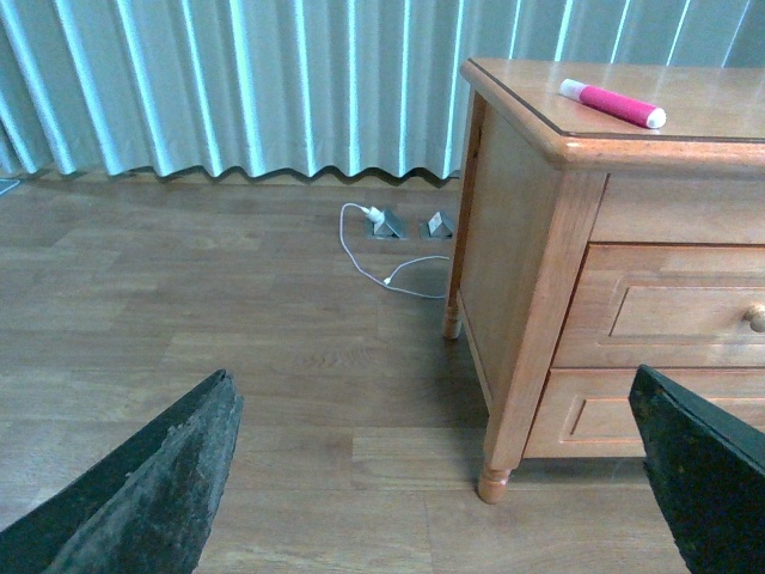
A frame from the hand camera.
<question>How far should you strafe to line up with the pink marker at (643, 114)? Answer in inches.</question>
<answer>right by 8.0in</answer>
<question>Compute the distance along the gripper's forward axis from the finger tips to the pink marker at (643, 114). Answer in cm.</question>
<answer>~32.5cm</answer>
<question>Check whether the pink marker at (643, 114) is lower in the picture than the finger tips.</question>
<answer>no</answer>
